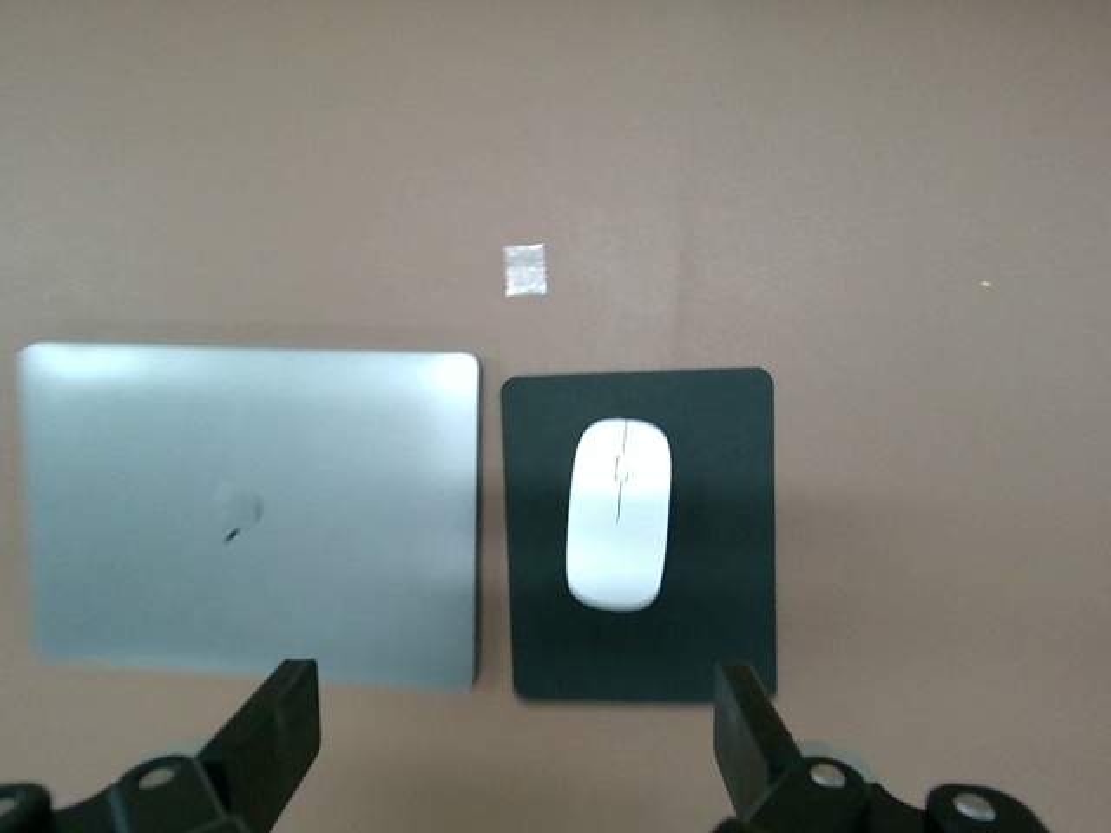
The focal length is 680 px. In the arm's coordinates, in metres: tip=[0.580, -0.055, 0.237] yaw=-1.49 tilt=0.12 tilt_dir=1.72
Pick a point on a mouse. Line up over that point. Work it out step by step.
Mouse: at (618, 511)
Where the gripper would land: (591, 488)
Gap right in the picture ≈ 0.017 m
Gap up in the picture ≈ -0.013 m
Picture right, in the arm's axes = (cos(yaw), sin(yaw)) = (cos(-1.49), sin(-1.49)) = (0.081, -0.997)
Picture up, in the arm's axes = (-sin(yaw), cos(yaw)) = (0.997, 0.081)
Move = gap right * picture right + gap up * picture up = 0.017 * (0.081, -0.997) + (-0.013) * (0.997, 0.081) = (-0.012, -0.018) m
New position = tip + move = (0.580, -0.055) + (-0.012, -0.018) = (0.568, -0.073) m
Length of the move = sqrt((-0.012)^2 + (-0.018)^2) = 0.022 m
Lined up to begin with (within 0.02 m)? 0.022 >= 0.02, so no
